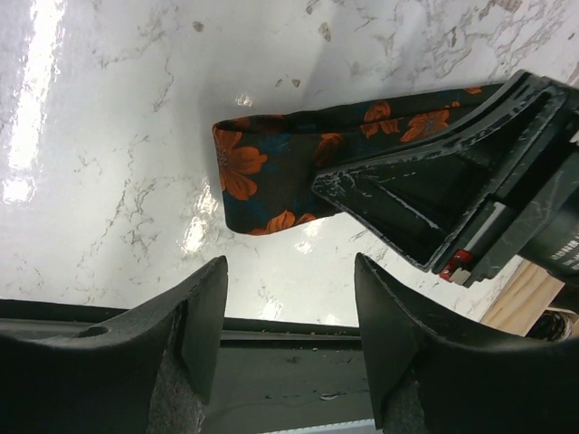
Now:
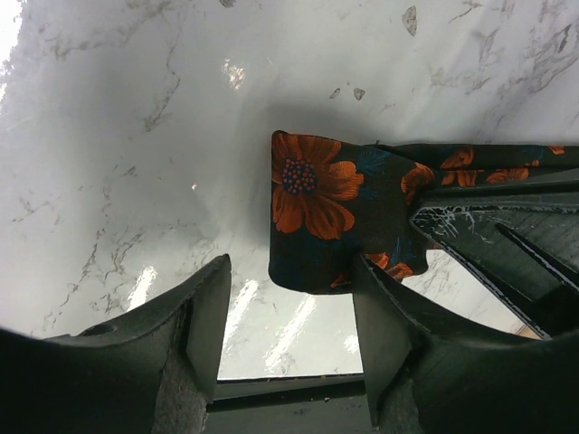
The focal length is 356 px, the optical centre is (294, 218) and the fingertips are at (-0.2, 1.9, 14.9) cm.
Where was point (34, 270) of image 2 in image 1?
[86, 208]
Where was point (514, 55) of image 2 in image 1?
[414, 50]
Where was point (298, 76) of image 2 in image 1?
[251, 73]
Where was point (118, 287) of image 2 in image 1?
[139, 225]
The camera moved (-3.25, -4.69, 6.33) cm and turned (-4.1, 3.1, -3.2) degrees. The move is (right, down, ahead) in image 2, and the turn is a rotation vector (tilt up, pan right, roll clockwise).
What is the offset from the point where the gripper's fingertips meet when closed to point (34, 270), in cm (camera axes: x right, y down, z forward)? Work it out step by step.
Same point in image 1: (86, 208)
Lens distortion: small
Corrected for the turn = (86, 208) rotated by (4.1, -3.1, 3.2) degrees = (60, 169)
Shift in y = 169 - 270 = -101 px
Pixels from centre = 169 - 218 = -49 px
Depth = (focal length × move down - pixels from centre × move ahead) / shift = (356 × (-4.69) - (-49) × 6.33) / (-101) = (-1669.64 - (-310.17)) / (-101) = -1359.47 / (-101) = 13.5 cm
Right of the camera = (x - centre x) × depth / focal length = (34 - 294) × 13.5 / 356 = -9.9 cm
Down from the camera = (y - centre y) × depth / focal length = (270 - 218) × 13.5 / 356 = 2.0 cm
Offset = (right, down, depth) - fingertips = (-9.9, 2.0, 13.5) - (-0.2, 1.9, 14.9) = (-9.7, 0.1, -1.4) cm
Between the fingers? no
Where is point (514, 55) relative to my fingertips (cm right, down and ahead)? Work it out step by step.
Same point in image 1: (414, 50)
Lens distortion: small
Corrected for the turn = (414, 50) rotated by (4.1, -3.1, 3.2) degrees = (407, 28)
Shift in x = 407 - 514 = -107 px
Pixels from centre = 407 - 294 = 113 px
Depth = (focal length × move right - pixels from centre × move ahead) / shift = (356 × (-3.25) - 113 × 6.33) / (-107) = (-1157 - 715.29) / (-107) = -1872.29 / (-107) = 17.5 cm
Right of the camera ≈ 10.9 cm
Down from the camera ≈ -8.2 cm
Offset = (right, down, depth) - fingertips = (10.9, -8.2, 17.5) - (-0.2, 1.9, 14.9) = (11.1, -10.1, 2.6) cm
Between the fingers? no
